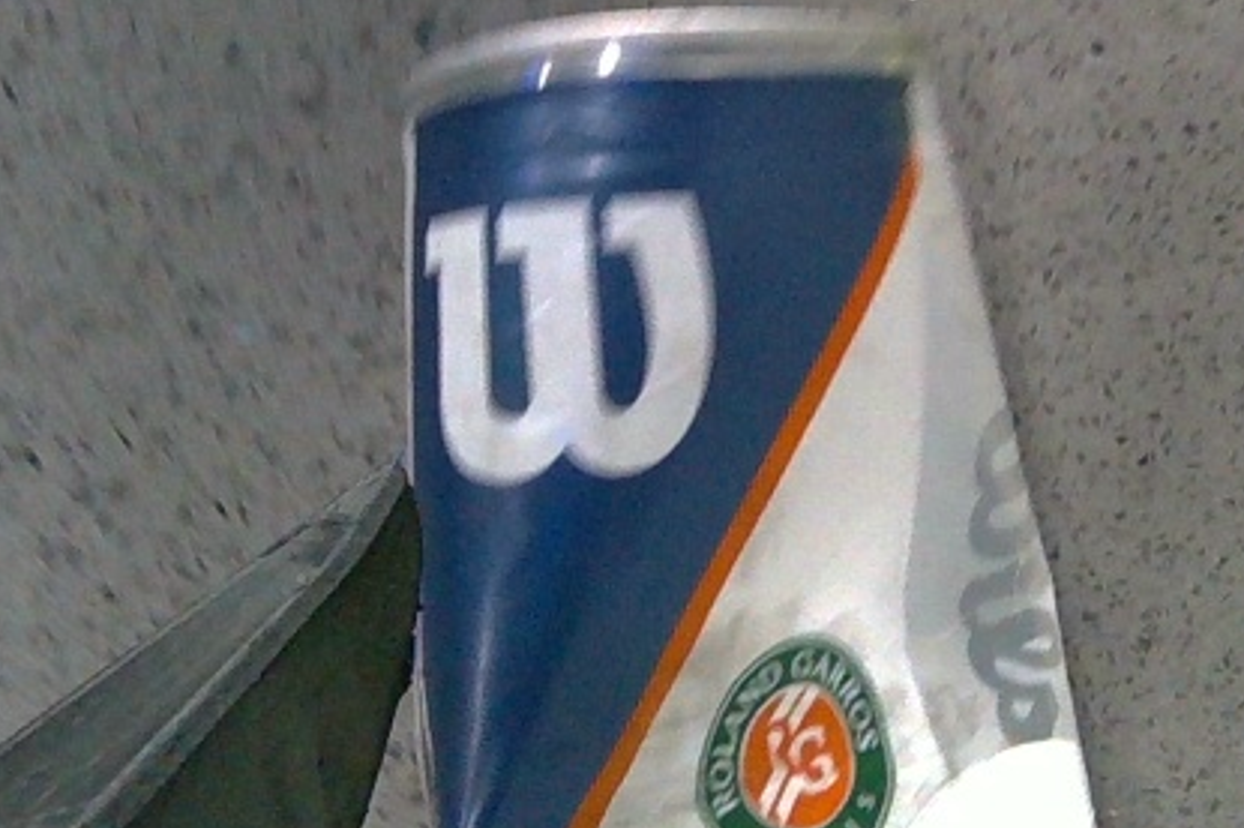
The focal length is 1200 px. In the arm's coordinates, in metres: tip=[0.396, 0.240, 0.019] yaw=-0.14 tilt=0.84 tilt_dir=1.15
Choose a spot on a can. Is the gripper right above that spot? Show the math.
Can: at (714, 523)
Going straight down, the gripper lands at: (776, 522)
Offset right in the image ≈ -0.007 m
Offset up in the image ≈ 0.000 m
Image right, in the arm's axes = (cos(yaw), sin(yaw)) = (cos(-0.14), sin(-0.14)) = (0.990, -0.140)
Image up, in the arm's axes = (-sin(yaw), cos(yaw)) = (0.140, 0.990)
Move = offset right · image right + offset up · image up = -0.007 · (0.990, -0.140) + 0.000 · (0.140, 0.990) = (-0.007, 0.001) m
New position = tip + move = (0.396, 0.240) + (-0.007, 0.001) = (0.389, 0.241) m
Length of the move = √((-0.007)² + 0.001²) = 0.007 m
Lined up (within 0.02 m)? 0.007 < 0.02, so yes
